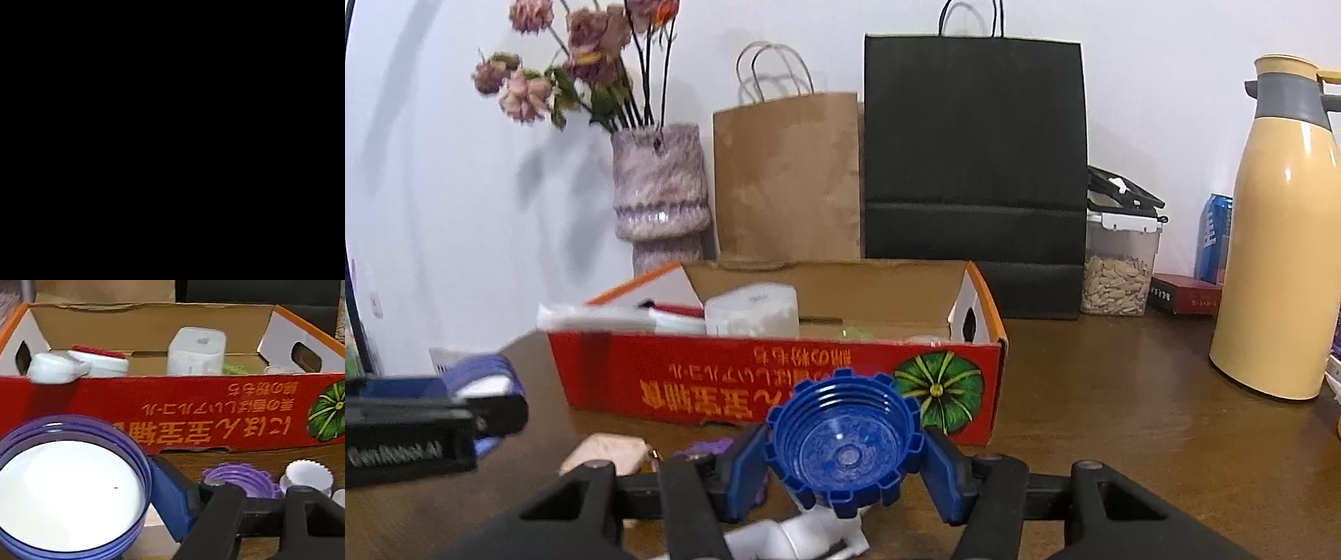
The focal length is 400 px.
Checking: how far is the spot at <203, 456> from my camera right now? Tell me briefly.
32.1 centimetres from the camera.
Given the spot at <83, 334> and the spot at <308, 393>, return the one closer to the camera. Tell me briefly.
The spot at <308, 393>, it seems.
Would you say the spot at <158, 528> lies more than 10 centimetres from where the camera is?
Yes.
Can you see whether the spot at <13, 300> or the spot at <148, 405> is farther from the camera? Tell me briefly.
Farther: the spot at <13, 300>
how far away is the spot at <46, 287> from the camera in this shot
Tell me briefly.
Maybe 53.9 centimetres.
